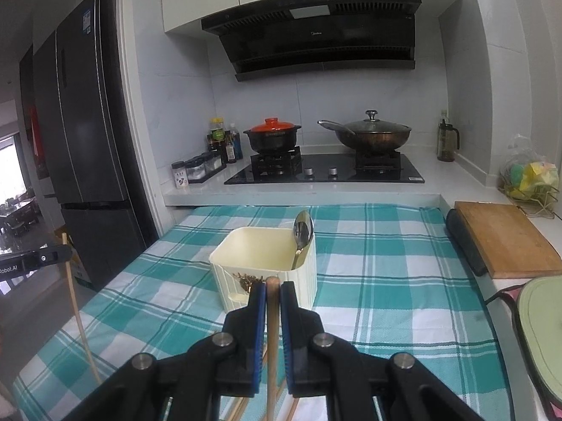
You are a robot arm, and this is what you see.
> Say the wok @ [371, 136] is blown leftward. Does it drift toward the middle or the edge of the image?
the middle
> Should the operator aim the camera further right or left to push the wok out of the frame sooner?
left
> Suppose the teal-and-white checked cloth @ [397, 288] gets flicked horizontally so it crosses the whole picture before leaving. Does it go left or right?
left
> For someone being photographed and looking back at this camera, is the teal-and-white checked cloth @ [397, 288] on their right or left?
left
